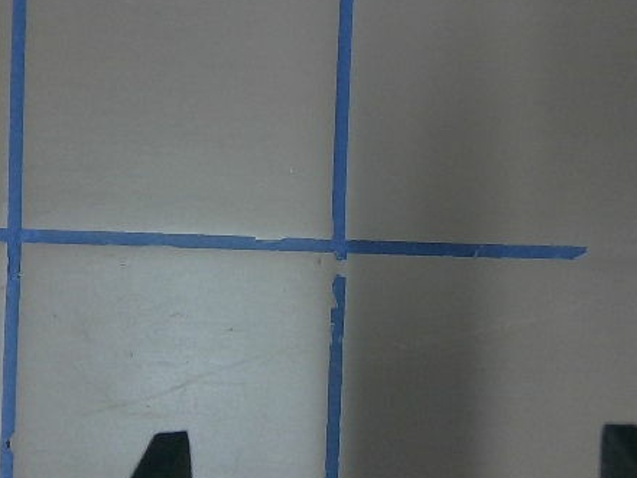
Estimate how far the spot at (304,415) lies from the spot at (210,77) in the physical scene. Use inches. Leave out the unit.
10.3
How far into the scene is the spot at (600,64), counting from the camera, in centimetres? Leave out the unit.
48.9
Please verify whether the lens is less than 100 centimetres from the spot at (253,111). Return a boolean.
true
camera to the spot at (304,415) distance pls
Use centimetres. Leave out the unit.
51.2
